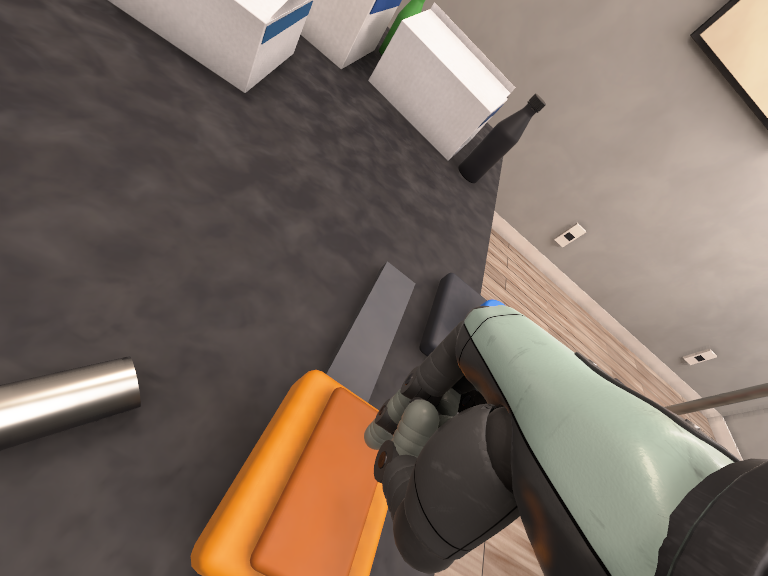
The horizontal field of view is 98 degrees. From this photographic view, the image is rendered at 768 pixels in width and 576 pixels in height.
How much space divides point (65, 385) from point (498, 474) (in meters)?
0.24

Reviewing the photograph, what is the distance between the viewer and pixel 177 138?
0.38m

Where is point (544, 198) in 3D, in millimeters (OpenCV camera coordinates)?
(1218, -679, 2527)

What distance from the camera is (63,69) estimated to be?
343 millimetres

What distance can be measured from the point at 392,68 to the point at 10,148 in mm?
671

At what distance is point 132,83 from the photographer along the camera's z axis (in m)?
0.38

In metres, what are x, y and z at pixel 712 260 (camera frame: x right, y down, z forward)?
(2.396, -0.201, 2.429)

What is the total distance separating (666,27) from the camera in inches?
70.09

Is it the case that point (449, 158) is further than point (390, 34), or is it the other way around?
point (390, 34)

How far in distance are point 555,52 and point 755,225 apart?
1766 millimetres

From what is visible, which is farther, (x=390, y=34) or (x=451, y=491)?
(x=390, y=34)

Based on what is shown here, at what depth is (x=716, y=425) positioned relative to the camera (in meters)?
3.26

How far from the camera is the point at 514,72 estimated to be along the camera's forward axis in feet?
6.91

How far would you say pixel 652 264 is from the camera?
2582mm

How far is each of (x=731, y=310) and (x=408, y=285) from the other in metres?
3.46

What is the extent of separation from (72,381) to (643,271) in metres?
3.32

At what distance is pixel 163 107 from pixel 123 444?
1.207 feet

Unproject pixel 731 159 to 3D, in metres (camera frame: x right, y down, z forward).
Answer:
(2.127, -0.786, 2.038)

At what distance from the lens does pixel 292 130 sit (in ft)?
1.67

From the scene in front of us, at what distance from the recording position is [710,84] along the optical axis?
186.3 cm

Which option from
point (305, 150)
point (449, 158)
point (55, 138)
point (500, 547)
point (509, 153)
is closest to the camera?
point (55, 138)

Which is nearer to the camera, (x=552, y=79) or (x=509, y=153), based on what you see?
(x=552, y=79)

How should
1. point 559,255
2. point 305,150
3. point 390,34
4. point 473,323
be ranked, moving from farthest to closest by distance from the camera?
point 559,255
point 390,34
point 305,150
point 473,323
